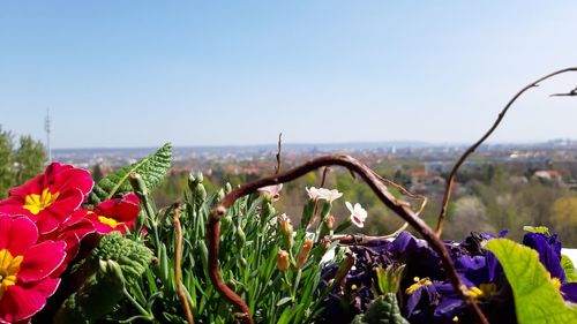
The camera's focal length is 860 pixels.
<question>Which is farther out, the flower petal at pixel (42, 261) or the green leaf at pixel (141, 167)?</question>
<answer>The green leaf</answer>
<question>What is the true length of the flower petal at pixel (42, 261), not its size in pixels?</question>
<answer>2.9 centimetres</answer>
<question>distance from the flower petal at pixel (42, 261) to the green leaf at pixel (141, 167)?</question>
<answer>12.1 centimetres</answer>
